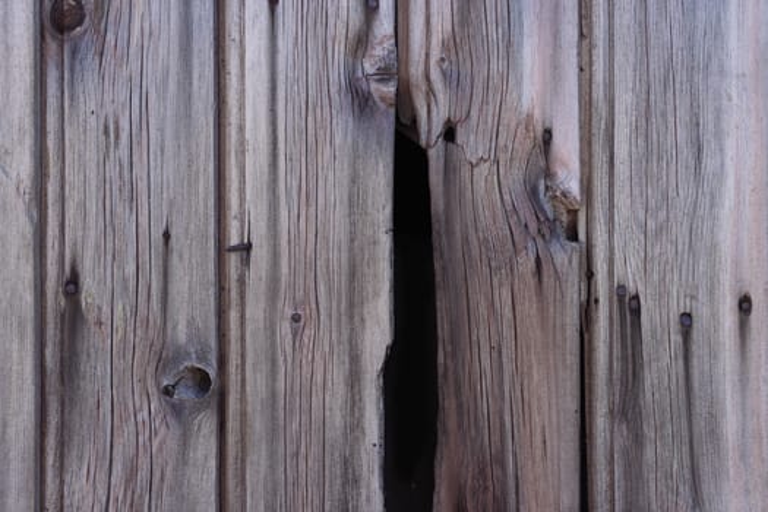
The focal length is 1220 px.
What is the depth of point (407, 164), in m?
0.870
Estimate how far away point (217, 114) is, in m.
0.819
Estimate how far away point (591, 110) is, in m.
0.836
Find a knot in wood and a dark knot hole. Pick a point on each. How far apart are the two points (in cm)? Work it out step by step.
Knot in wood: pixel (382, 70), depth ≈ 82.4 cm
Dark knot hole: pixel (189, 384), depth ≈ 81.5 cm
Offset across the image ≈ 24.6 cm
Depth offset = 82.4 - 81.5 = 0.9 cm
Total distance = √(offset across the image² + depth offset²) = √(24.6² + 0.9²) = 24.6 cm
